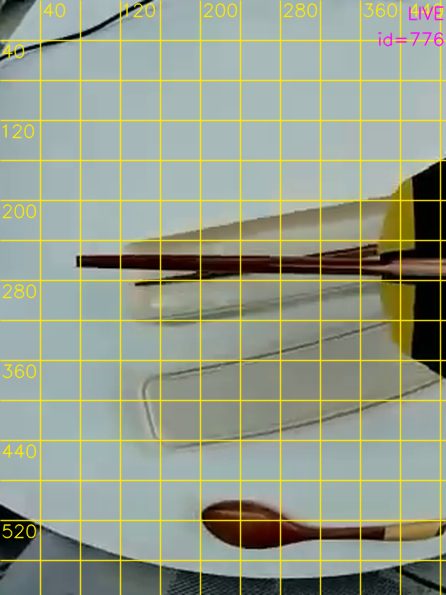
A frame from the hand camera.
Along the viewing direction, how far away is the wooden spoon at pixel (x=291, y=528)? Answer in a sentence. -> Relative to the camera, the wooden spoon at pixel (x=291, y=528) sits at a depth of 17.9 centimetres.
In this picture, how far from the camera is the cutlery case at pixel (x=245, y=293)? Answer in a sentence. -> Along the camera's viewing axis, the cutlery case at pixel (x=245, y=293) is 21.1 centimetres out.
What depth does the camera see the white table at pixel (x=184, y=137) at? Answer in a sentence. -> The white table at pixel (x=184, y=137) appears at a camera distance of 23.6 centimetres.
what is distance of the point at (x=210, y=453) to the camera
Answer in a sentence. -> The distance between the lens and the point at (x=210, y=453) is 20.4 centimetres.
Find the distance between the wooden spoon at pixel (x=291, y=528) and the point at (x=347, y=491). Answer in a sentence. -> The Euclidean distance from the wooden spoon at pixel (x=291, y=528) to the point at (x=347, y=491) measures 4.6 centimetres.
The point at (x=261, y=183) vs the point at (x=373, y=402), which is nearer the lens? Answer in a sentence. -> In the comparison between the point at (x=261, y=183) and the point at (x=373, y=402), the closer to the camera is the point at (x=373, y=402).
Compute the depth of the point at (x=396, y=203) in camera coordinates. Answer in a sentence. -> The point at (x=396, y=203) appears at a camera distance of 8.6 centimetres.
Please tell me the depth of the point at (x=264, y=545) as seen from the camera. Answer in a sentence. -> Along the camera's viewing axis, the point at (x=264, y=545) is 17.8 centimetres out.
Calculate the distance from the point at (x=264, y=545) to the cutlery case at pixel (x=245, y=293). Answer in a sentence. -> The 3D distance between the point at (x=264, y=545) and the cutlery case at pixel (x=245, y=293) comes to 18.1 centimetres.
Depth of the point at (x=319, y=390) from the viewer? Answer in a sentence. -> The point at (x=319, y=390) appears at a camera distance of 19.6 centimetres.
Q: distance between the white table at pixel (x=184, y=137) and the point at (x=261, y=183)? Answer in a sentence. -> The distance separating the white table at pixel (x=184, y=137) and the point at (x=261, y=183) is roughly 7.7 centimetres.
